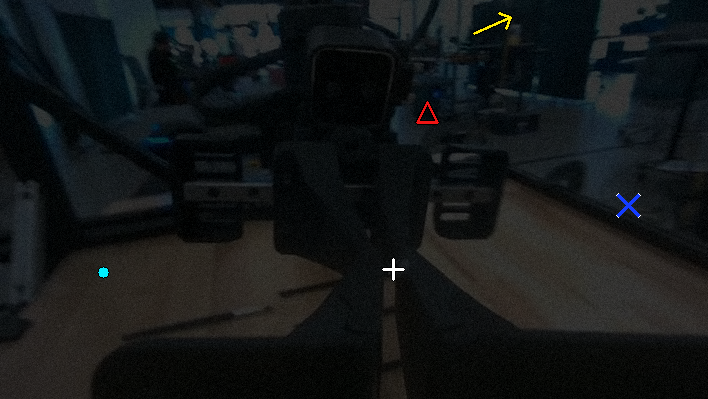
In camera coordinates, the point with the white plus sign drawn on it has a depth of 0.09 m.
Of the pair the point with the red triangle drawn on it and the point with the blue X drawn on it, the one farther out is the point with the red triangle drawn on it.
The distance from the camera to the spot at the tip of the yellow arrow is 4.10 m.
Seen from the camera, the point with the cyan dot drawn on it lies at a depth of 0.45 m.
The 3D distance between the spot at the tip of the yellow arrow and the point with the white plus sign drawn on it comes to 4.89 m.
